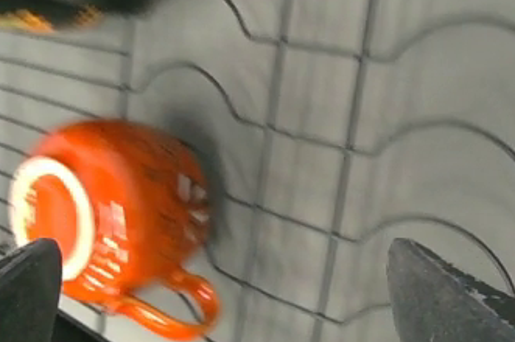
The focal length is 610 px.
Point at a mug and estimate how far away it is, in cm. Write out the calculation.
Pixel: (111, 187)
Edge pixels: (99, 120), (119, 313)
Apparent size = sqrt((119 - 99)^2 + (313 - 120)^2) = 194 px
Physical size: about 8.1 cm
Depth = focal length * physical size / apparent size = 610 * 8.1 / 194 = 25.5 cm
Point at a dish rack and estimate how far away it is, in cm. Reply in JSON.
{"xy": [441, 22], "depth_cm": 20.8}
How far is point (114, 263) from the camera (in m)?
0.24
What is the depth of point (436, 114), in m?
0.21
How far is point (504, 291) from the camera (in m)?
0.21
